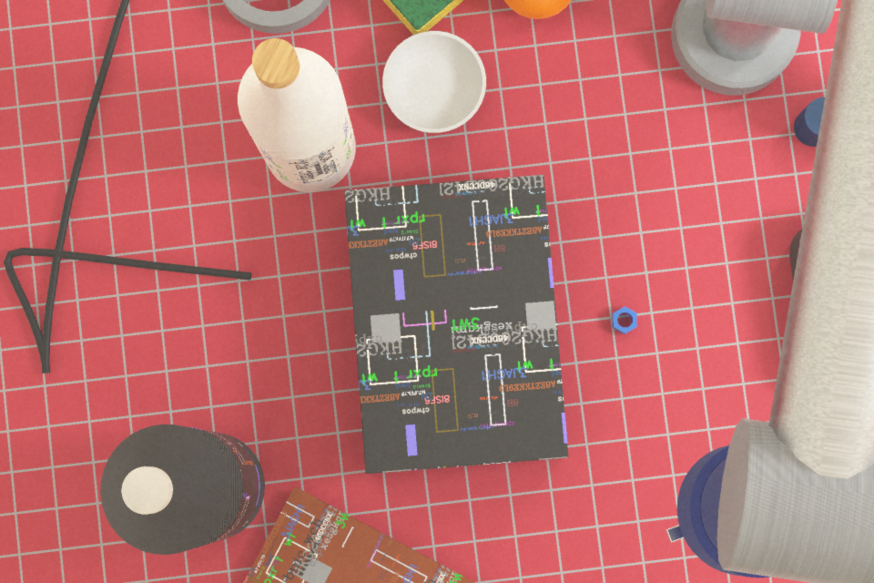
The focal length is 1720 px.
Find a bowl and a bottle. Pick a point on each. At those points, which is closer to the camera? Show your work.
Bowl: at (434, 81), depth ≈ 142.9 cm
Bottle: at (297, 116), depth ≈ 120.4 cm
Compare the depths: 120.4 < 142.9
Closer to the camera: bottle
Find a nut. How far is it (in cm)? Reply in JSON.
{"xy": [630, 314], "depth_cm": 140.4}
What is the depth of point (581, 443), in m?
1.40
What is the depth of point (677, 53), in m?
1.42
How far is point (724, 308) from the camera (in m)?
1.41
